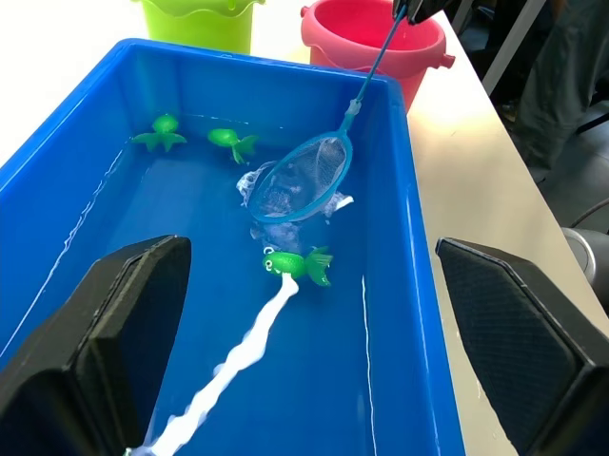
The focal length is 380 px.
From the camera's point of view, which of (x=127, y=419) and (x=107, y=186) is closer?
(x=127, y=419)

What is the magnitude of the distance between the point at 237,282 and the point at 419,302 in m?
0.099

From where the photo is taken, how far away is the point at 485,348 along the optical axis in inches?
3.10

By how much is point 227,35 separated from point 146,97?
9.0 centimetres

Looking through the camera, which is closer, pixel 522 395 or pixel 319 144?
pixel 522 395

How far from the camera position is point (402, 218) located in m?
0.161

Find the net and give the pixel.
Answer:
(300,179)

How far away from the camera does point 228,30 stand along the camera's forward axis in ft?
0.943

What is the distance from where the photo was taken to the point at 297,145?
0.262m

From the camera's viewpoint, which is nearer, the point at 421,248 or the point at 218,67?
the point at 421,248

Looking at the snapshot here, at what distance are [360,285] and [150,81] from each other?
187 millimetres

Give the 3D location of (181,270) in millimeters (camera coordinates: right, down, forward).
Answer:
(-30, 10, 92)

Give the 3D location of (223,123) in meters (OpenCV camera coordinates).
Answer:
(-0.054, -0.074, 0.257)

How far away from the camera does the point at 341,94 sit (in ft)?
0.787

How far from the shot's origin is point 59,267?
181 mm

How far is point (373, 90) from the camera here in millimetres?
237

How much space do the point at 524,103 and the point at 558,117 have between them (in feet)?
0.348

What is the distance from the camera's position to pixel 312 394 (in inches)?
6.32
